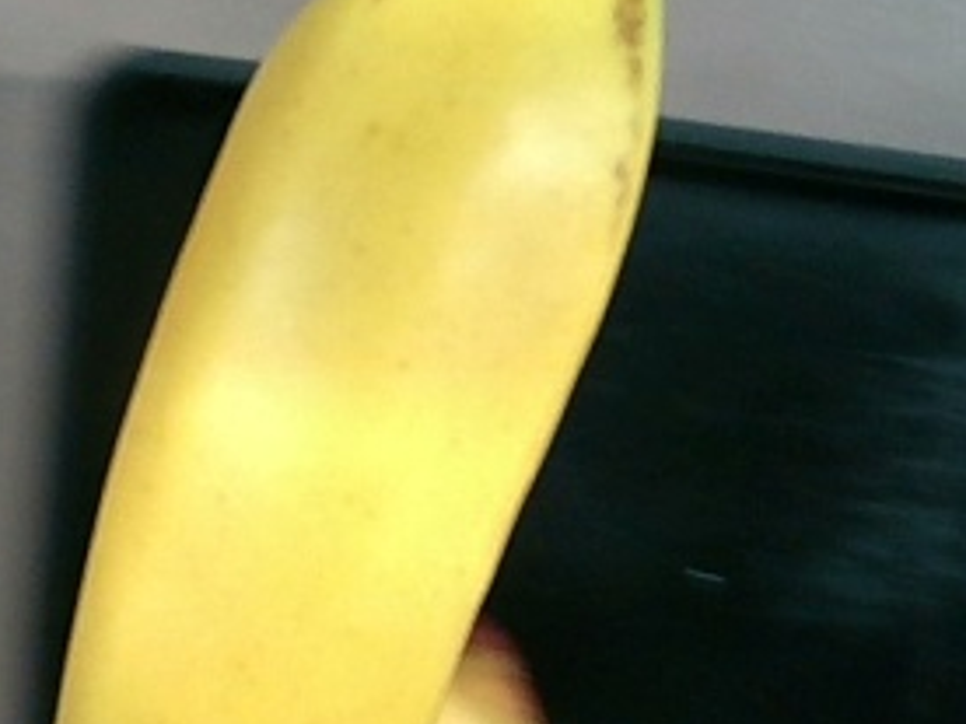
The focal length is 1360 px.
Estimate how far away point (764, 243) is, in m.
0.332
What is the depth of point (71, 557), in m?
0.350
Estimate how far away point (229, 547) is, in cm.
11.1
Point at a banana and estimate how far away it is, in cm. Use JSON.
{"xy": [386, 295], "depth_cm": 10.5}
